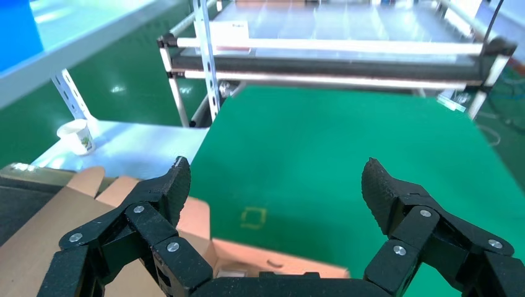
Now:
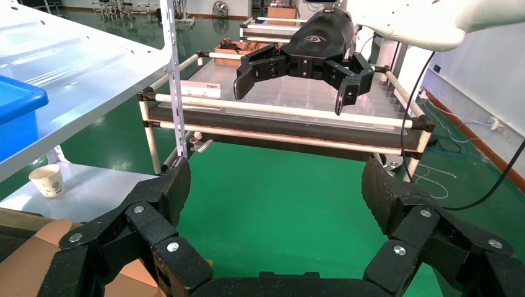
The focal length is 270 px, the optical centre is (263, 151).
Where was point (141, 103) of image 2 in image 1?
[162, 51]
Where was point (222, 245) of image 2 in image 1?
[275, 193]
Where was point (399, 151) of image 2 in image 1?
[462, 85]
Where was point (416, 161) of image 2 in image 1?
[483, 97]
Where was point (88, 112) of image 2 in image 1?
[104, 27]
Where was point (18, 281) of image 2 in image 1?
[57, 234]
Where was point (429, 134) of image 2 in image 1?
[506, 59]
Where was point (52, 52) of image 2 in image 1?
out of view
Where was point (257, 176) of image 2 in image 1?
[303, 117]
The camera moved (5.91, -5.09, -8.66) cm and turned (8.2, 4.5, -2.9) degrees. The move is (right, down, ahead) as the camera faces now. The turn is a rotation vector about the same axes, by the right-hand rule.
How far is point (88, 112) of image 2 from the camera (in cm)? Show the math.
Same point in image 1: (104, 27)
Lens distortion: small
With the camera's turn undone = (104, 27) rotated by (-8.2, -4.5, 2.9) degrees = (90, 58)
Parallax in y = 58 − 112 = -54 px
Pixels from centre = 58 − 151 = -93 px
Depth = (focal length × move down − pixels from centre × move ahead) ÷ parallax = (270 × (-5.09) − (-93) × (-8.66)) ÷ (-54) = (-1374.3 − 805.38) ÷ (-54) = -2179.68 ÷ (-54) = 40.4 cm
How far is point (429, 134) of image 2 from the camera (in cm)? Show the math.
Same point in image 1: (506, 59)
Lens distortion: small
With the camera's turn undone = (506, 59) rotated by (-8.2, -4.5, 2.9) degrees = (466, 115)
Parallax in x = 466 − 429 = 37 px
Pixels from centre = 466 − 263 = 203 px
Depth = (focal length × move right − pixels from centre × move ahead) ÷ parallax = (270 × 5.91 − 203 × (-8.66)) ÷ 37 = (1595.7 − (-1757.98)) ÷ 37 = 3353.68 ÷ 37 = 90.6 cm
